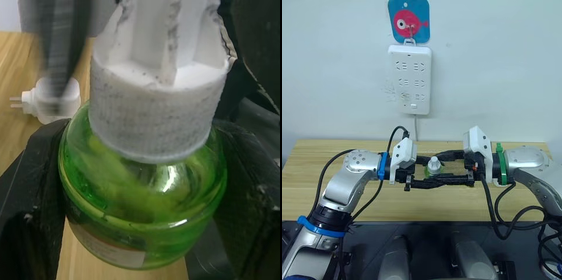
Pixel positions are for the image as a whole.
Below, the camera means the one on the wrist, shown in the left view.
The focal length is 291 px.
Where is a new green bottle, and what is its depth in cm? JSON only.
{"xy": [142, 200], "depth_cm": 6.1}
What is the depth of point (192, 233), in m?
0.068
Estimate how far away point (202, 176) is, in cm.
6.5
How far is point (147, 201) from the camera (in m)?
0.061
